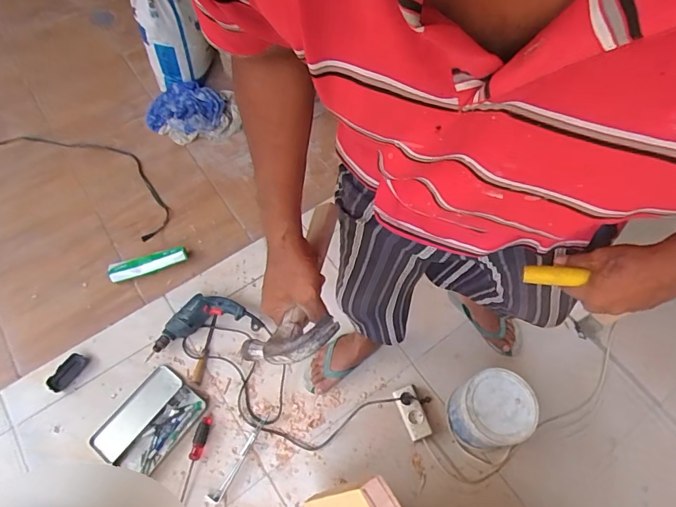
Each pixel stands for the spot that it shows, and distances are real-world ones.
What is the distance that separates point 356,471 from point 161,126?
1.420 metres

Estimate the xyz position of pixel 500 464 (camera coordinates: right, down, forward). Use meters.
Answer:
(0.436, 0.566, 1.158)

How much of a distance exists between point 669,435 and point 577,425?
0.246m

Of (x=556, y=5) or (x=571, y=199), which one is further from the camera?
(x=571, y=199)

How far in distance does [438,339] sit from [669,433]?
671 millimetres

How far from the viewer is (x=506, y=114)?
0.899ft

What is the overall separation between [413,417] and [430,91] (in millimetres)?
1058

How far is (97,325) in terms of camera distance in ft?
4.478

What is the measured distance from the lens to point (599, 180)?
29.5 centimetres

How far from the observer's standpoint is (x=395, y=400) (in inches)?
47.09

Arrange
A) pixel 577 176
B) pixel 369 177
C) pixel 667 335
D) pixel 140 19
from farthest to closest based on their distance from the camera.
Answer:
pixel 140 19, pixel 667 335, pixel 369 177, pixel 577 176

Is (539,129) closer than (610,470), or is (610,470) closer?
(539,129)

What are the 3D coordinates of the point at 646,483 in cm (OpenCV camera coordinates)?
(82.4, 61.6, 115.7)

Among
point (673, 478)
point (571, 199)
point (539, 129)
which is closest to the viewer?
point (539, 129)

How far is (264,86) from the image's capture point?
46.4 cm

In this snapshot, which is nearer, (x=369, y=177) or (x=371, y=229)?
(x=369, y=177)

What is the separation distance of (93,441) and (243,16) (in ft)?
3.974

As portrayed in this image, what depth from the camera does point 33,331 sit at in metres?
1.372

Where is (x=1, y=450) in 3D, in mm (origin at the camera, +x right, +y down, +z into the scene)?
(-910, 534, 1170)

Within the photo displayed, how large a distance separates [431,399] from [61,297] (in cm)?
119.7

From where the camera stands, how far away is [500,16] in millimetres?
218

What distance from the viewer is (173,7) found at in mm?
1525

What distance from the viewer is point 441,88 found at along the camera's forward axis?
0.265 meters
